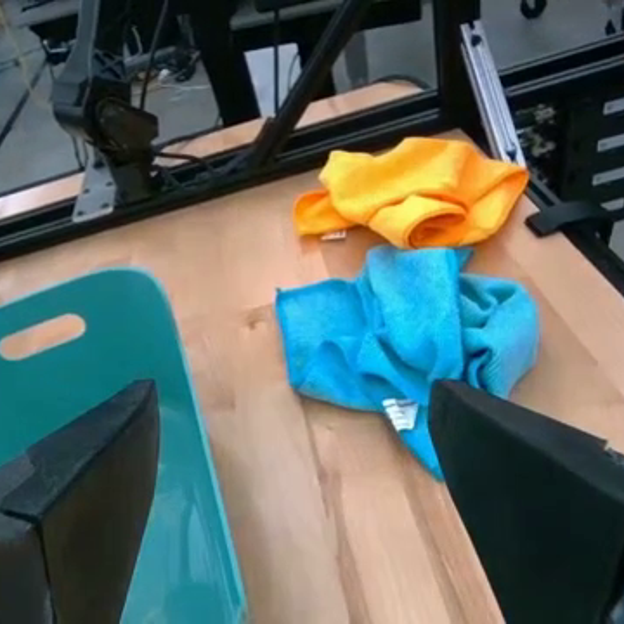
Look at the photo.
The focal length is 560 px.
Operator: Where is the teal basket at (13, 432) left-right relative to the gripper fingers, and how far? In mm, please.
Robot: 177 millimetres to the left
